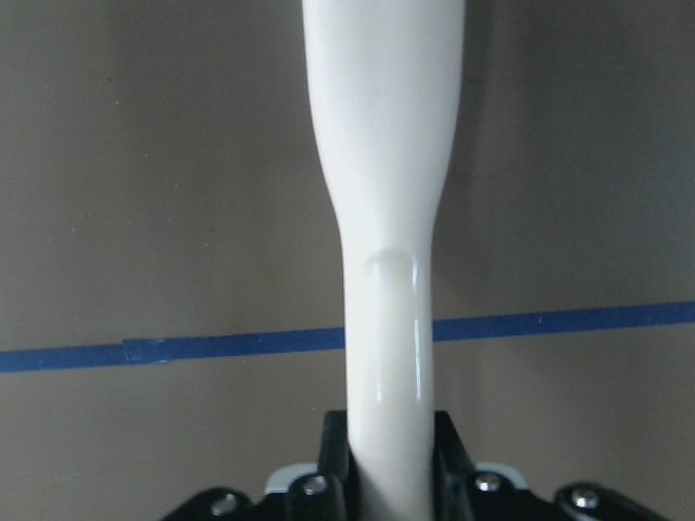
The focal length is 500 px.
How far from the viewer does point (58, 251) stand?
0.195 metres

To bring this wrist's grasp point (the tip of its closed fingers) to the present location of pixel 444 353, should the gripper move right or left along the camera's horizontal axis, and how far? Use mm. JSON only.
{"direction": "right", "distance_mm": 28}

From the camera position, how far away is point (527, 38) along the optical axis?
0.181 metres

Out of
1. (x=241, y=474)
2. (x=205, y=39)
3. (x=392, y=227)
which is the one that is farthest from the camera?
(x=241, y=474)

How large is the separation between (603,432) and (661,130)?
13.3 cm

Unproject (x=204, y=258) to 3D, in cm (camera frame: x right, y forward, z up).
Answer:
(-5.9, 19.7, -0.1)

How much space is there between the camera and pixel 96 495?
0.737 ft

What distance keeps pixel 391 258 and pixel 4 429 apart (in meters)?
0.199

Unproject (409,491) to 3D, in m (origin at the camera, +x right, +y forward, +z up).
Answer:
(0.014, 0.125, -0.058)

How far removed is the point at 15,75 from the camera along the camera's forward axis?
6.96 inches

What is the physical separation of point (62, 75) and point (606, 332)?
0.771 feet

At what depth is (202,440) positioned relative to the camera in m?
0.219

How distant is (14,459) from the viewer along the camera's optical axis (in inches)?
8.61

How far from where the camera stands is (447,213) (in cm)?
19.7

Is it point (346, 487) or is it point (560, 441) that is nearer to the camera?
point (346, 487)

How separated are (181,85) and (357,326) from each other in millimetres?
114

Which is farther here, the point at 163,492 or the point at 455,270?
the point at 163,492

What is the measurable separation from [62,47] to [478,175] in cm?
15.7

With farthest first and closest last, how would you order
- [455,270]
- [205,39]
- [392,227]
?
[455,270] → [205,39] → [392,227]

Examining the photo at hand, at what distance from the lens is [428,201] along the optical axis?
12.3 centimetres

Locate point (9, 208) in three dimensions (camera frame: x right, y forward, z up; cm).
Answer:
(-13.1, 18.9, 1.8)

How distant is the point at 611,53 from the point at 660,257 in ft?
0.276

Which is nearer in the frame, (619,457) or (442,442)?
(442,442)

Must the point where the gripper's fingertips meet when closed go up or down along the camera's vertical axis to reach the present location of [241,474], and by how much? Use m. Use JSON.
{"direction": "down", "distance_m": 0.038}

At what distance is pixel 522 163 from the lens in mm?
193

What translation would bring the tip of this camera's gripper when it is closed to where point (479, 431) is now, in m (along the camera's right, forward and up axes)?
(0.045, 0.064, -0.018)

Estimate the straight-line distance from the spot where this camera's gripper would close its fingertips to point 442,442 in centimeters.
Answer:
2.8
